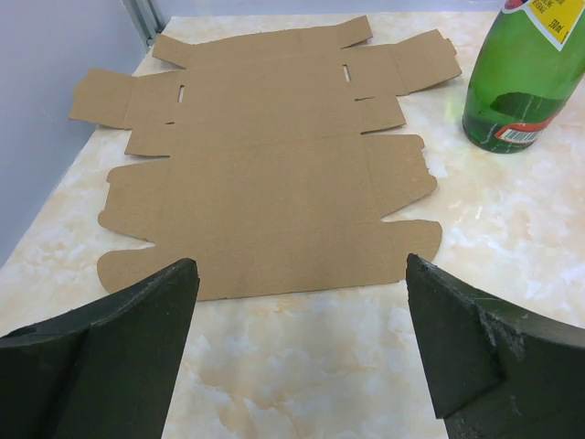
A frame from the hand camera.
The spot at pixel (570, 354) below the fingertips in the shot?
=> yes
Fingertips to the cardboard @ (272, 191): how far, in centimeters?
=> 15.0 centimeters
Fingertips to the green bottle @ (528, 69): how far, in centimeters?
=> 20.4 centimeters
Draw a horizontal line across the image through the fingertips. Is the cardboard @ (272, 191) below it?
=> no
